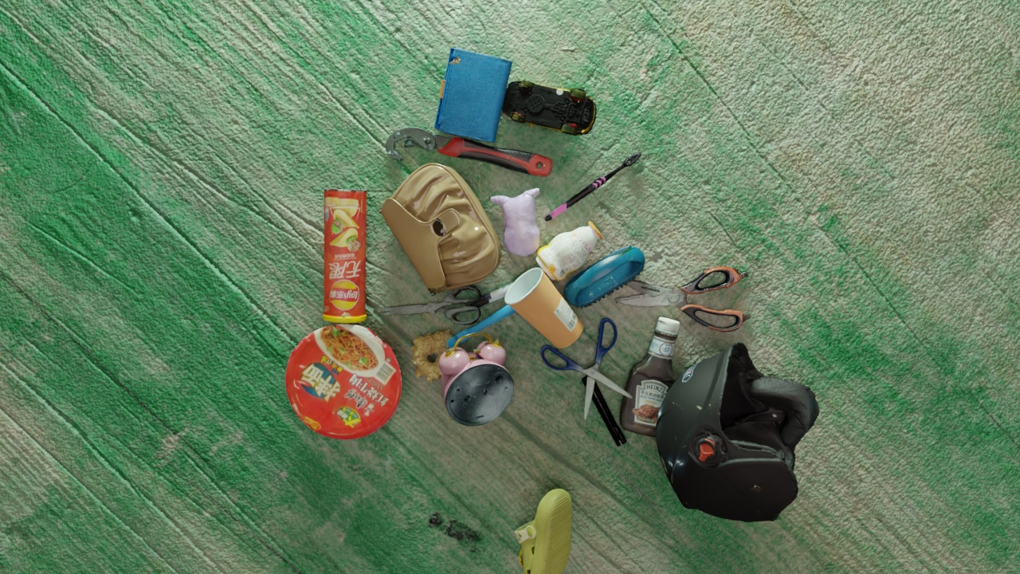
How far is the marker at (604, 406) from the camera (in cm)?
122.9
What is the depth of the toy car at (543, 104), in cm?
116.4
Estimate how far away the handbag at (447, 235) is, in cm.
116.6
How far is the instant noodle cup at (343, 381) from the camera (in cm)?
121.7
